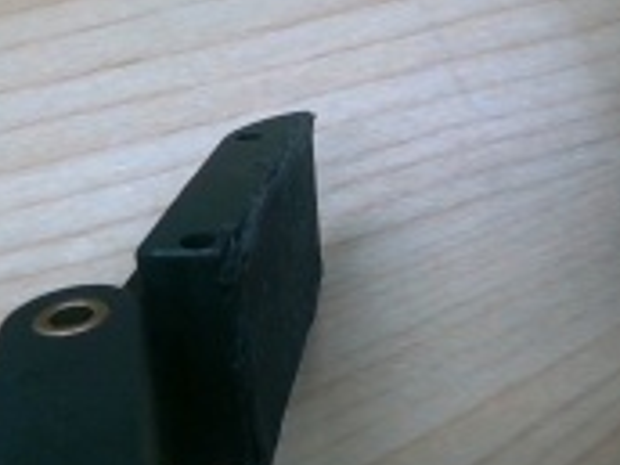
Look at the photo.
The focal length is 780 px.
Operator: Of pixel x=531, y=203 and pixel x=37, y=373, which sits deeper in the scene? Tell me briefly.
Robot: Pixel x=531, y=203.
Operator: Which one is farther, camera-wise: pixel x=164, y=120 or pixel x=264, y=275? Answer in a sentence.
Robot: I'd go with pixel x=164, y=120.
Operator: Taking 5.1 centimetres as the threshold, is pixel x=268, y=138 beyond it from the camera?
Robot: Yes.
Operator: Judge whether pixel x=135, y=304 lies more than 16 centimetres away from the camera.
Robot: No.
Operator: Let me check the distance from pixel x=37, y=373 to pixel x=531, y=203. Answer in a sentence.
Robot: My estimate is 6.8 centimetres.
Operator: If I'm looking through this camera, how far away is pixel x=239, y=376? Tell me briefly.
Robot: 7.4 centimetres or so.
